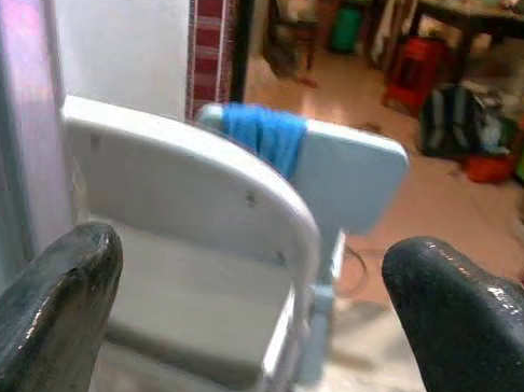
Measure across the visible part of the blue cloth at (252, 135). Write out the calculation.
Physical span ≈ 13.5 cm
Edges: (220, 127), (300, 149)
Span in pixels = √((300 - 220)² + (149 - 127)²) = 83 px
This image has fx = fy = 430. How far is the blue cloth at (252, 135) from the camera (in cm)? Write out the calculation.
Distance = focal length · physical span / span in pixels = 430 · 13.5 / 83 = 69.9 cm
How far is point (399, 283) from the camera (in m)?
0.096
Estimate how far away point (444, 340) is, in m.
0.079
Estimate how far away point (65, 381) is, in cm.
7.1
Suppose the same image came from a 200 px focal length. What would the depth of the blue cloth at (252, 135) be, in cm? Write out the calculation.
Distance = focal length · physical span / span in pixels = 200 · 13.5 / 83 = 32.5 cm
